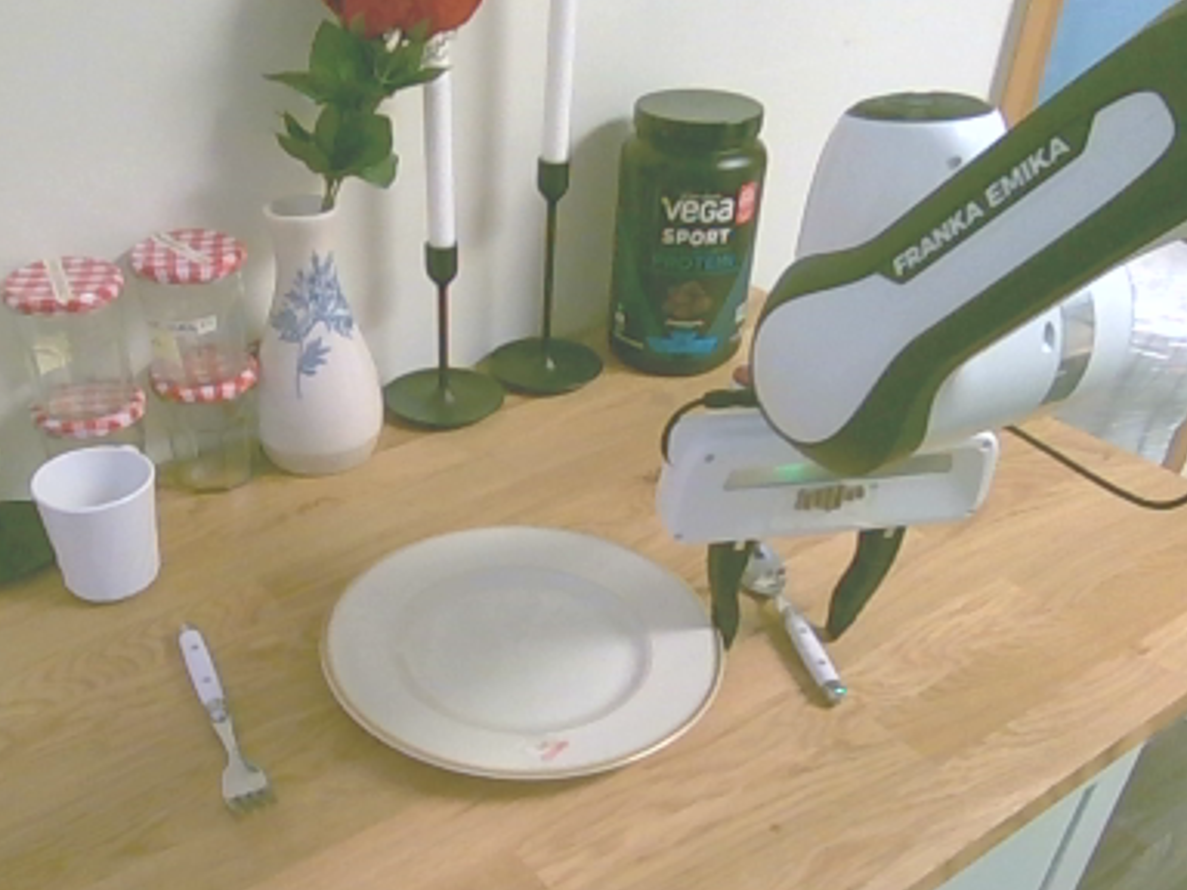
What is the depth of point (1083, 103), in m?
0.41
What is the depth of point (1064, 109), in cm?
42.0
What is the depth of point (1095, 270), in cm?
42.9
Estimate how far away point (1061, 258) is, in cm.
43.1
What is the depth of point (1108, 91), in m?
0.41
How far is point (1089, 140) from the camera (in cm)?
41.3
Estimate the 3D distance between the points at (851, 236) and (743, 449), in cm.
13.3
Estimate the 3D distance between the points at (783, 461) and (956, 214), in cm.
25.4
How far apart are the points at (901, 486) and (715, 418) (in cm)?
12.6
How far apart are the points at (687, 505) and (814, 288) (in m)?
0.20
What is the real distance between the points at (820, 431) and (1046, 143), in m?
0.15
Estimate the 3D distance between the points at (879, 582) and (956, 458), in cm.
9.9
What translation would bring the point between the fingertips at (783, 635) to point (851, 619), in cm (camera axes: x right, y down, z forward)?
4.0, -1.1, -1.7
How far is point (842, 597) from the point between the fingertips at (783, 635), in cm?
4.5
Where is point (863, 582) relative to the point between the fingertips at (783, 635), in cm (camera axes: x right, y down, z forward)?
4.1, -3.5, -3.7
